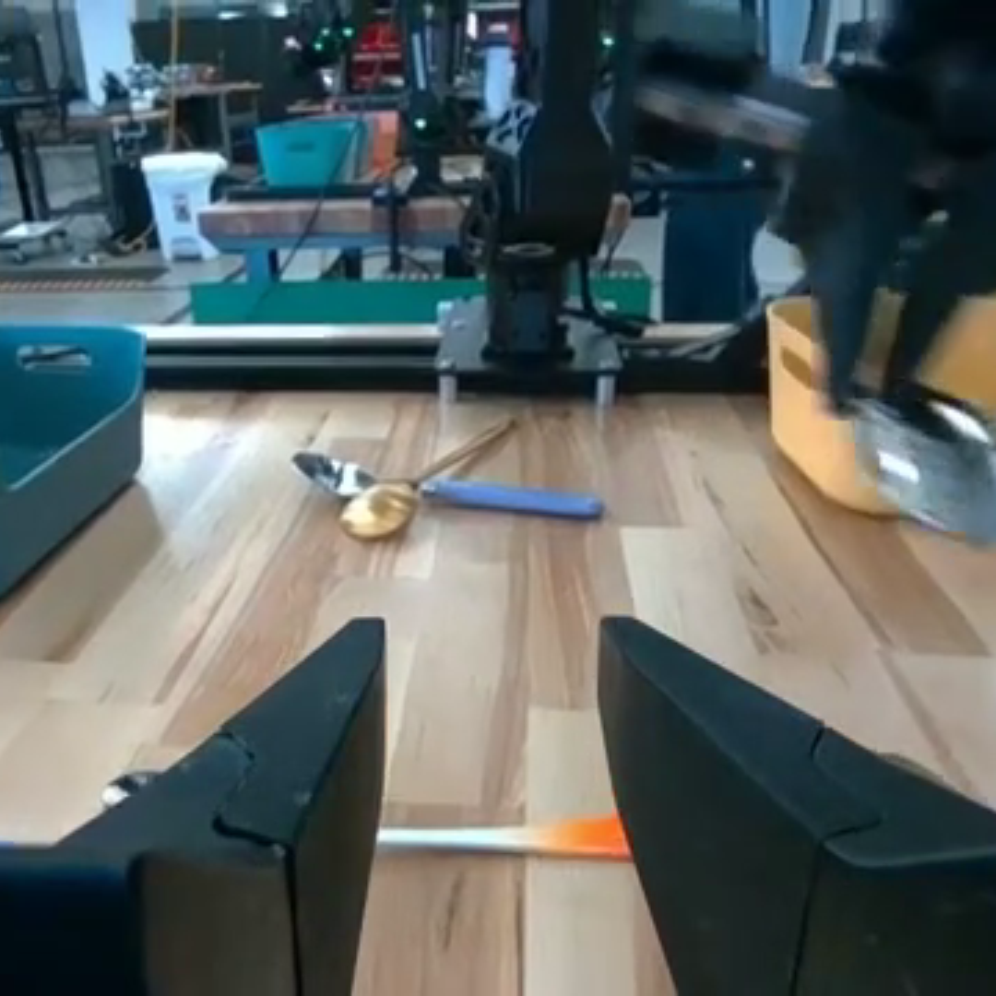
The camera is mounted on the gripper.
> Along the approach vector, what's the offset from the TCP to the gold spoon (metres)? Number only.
0.330
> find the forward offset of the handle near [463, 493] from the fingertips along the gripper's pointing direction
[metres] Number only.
0.349
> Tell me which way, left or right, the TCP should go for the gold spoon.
left
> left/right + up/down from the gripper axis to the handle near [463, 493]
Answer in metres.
0.012 to the right, 0.100 down
